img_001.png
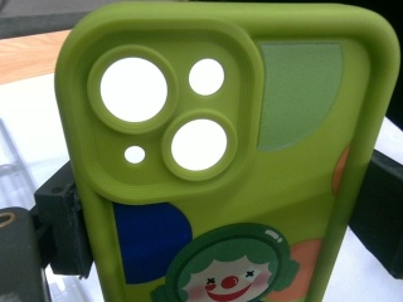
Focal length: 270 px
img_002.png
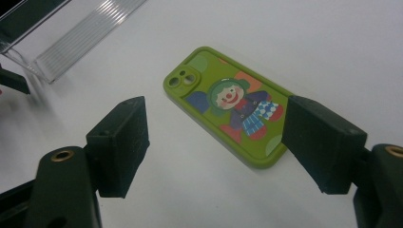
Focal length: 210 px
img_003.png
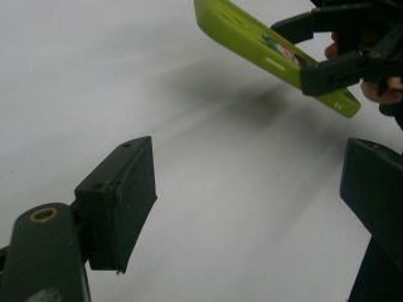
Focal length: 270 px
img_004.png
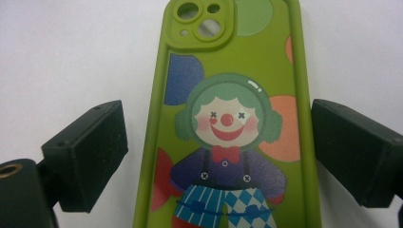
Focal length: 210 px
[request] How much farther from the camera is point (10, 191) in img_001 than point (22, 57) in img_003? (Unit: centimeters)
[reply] 4.7 centimetres
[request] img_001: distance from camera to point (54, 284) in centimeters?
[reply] about 22.2 centimetres
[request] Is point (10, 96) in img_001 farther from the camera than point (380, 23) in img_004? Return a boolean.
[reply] true
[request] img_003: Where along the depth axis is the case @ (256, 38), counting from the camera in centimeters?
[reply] about 18.7 centimetres
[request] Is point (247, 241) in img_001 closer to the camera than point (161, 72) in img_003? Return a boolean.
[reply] true
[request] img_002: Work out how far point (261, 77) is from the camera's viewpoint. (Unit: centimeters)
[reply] about 20.8 centimetres
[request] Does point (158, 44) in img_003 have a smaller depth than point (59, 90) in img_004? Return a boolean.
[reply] false
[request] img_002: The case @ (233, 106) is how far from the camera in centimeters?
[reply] about 20.4 centimetres
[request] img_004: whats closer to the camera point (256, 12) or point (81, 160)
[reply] point (81, 160)
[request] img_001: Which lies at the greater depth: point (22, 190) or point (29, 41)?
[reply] point (29, 41)
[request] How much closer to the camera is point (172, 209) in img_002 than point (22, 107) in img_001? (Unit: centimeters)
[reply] 11.9 centimetres
